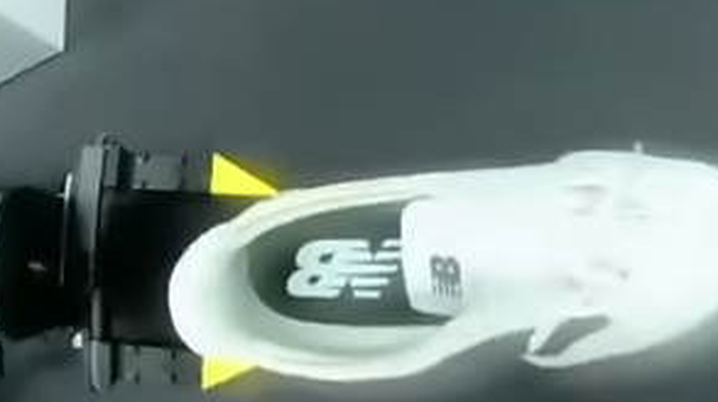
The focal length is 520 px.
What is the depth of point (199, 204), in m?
0.286
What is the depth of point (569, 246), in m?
0.193
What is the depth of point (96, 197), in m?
0.227
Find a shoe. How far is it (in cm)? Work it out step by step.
Position in the image: (594, 258)
Endpoints: (455, 173), (477, 344)
Apparent size = √((477 - 455)² + (344 - 173)²) = 172 px
True size ≈ 6.8 cm
Depth = focal length · true size / apparent size = 520 · 6.8 / 172 = 20.6 cm
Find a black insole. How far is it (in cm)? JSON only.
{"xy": [327, 270], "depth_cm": 24.2}
